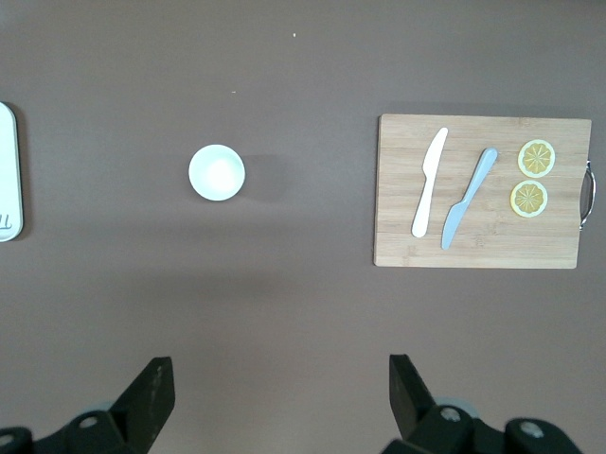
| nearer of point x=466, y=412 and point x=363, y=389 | point x=466, y=412 |
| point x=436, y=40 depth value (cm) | 56.1 |
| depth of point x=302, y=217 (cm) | 59.0 |
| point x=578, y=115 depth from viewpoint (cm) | 57.5 |
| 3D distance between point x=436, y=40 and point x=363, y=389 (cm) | 57.8 |
